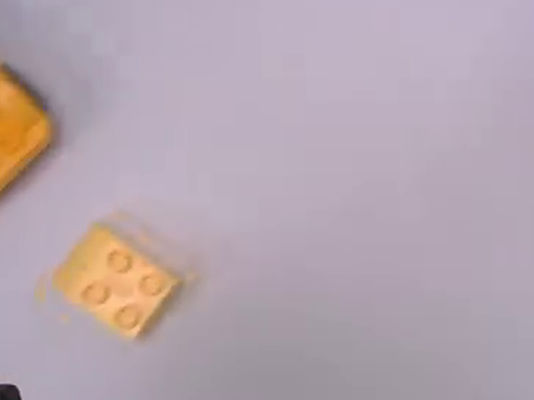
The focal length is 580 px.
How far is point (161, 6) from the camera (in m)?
0.275
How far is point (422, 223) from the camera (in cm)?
27.3
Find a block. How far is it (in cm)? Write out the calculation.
Pixel: (106, 276)
Edges: (72, 252), (158, 314)
Span in pixels = √((158 − 72)² + (314 − 252)²) = 106 px
Physical span ≈ 4.3 cm
Depth = focal length × physical span ÷ span in pixels = 580 × 4.3 ÷ 106 = 23.5 cm
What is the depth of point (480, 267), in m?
0.273
